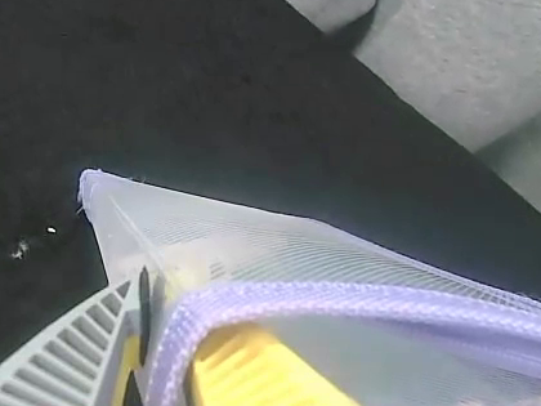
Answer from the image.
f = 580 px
Operator: What depth would a depth sensor at the camera report for point <334, 215>?
Robot: 34.7 cm
Operator: Does point <213, 116> fall at a range of less than 43 cm from the camera?
Robot: Yep
Operator: What's the spatial distance between point <334, 215> and point <213, 116>?
Robot: 9.2 cm
Operator: In this picture, how far from the camera is point <478, 93>?
Robot: 45.3 cm
Operator: Measure the straight-line distance from point <45, 75> to point <50, 191>.
Robot: 7.2 cm
Operator: If you measured straight from point <113, 321> to point <478, 93> with a ruler, what would you get?
Robot: 40.1 cm
Operator: Estimate the distance between the camera and point <45, 75>.
Robot: 31.1 cm
